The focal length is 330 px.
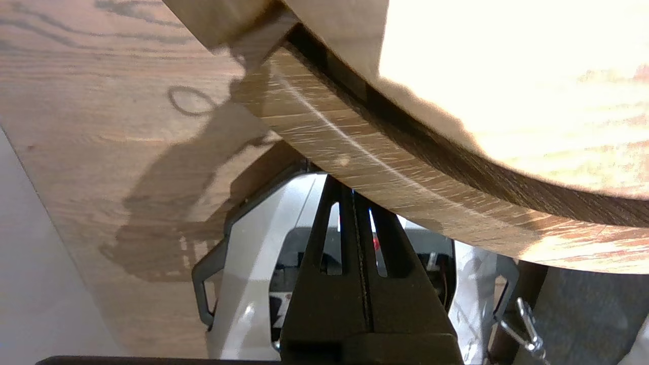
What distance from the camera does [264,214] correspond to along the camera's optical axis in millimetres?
492

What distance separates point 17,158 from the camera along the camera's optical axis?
27.31 inches

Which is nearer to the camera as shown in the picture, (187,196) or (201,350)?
(187,196)

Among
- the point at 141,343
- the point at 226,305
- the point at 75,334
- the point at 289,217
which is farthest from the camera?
the point at 141,343

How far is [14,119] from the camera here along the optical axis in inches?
25.34

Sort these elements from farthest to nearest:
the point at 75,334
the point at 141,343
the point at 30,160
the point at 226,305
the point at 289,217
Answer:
the point at 141,343
the point at 75,334
the point at 30,160
the point at 226,305
the point at 289,217

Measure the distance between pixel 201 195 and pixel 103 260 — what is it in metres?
0.342

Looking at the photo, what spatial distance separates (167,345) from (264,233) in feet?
2.530

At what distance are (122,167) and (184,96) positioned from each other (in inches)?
8.94

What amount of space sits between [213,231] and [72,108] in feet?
1.292

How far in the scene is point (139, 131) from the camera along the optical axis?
68.5 centimetres

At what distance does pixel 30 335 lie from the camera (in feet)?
2.279

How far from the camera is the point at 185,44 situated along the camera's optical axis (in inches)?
24.33

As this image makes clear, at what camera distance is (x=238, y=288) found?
562 millimetres

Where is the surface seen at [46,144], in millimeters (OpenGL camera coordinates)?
(-594, 91, -684)

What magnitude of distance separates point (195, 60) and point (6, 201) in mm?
499

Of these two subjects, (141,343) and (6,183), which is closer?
(6,183)

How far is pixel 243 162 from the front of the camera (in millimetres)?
737

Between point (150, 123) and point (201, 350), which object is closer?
point (150, 123)

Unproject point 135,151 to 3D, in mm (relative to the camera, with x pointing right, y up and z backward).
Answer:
(-414, 77, -706)

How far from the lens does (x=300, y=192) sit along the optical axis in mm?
475

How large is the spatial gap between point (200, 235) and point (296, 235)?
1.371 ft

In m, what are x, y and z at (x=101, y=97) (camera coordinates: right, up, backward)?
(-0.448, 0.180, -0.645)
